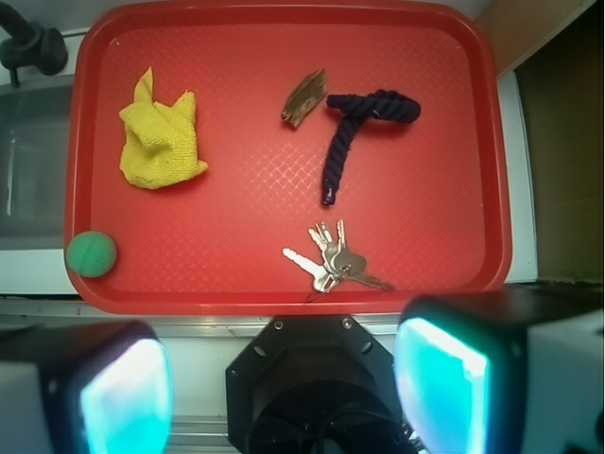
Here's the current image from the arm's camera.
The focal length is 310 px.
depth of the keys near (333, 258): 10.9 inches
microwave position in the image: microwave not found
